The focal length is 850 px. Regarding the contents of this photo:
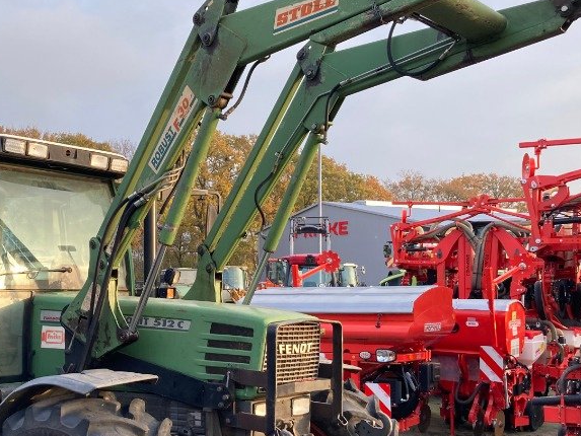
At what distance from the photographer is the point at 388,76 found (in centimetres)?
451

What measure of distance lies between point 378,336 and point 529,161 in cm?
228

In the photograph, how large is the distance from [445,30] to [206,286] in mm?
1854

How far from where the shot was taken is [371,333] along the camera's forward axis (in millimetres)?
8880

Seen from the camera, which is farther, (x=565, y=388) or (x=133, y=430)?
(x=565, y=388)

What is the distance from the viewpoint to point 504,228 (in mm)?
11790

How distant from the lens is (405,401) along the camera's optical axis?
30.4 ft

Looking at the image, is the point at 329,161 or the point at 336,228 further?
the point at 329,161

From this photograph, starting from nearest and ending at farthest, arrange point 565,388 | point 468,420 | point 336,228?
point 565,388 < point 468,420 < point 336,228

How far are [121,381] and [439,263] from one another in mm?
8876

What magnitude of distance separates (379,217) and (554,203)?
2140cm

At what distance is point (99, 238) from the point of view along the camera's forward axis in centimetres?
418

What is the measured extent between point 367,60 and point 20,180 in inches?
81.5

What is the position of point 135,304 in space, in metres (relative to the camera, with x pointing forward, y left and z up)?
(4.44, 0.83, -0.46)

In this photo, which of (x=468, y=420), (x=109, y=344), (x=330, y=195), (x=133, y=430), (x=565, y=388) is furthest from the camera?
(x=330, y=195)

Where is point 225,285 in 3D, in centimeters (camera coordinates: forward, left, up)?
(532, 41, -43)

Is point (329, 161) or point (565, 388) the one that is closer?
point (565, 388)

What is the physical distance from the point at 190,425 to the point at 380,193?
5147 cm

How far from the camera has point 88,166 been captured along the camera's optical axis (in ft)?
16.7

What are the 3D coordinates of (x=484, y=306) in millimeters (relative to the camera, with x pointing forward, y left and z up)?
(9342, -2067, -961)

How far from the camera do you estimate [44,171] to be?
4.94m

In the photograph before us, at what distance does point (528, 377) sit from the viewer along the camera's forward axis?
33.0 feet

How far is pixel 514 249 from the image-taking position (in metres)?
11.1
